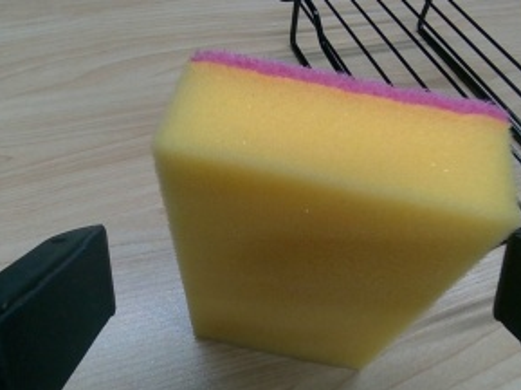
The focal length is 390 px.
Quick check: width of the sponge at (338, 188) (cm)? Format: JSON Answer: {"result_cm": 6.6}
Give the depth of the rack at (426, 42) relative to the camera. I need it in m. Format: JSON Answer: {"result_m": 0.297}
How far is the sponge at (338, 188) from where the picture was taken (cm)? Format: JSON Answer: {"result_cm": 7.2}
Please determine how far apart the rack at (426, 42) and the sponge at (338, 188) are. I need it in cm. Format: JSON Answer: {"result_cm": 28.2}
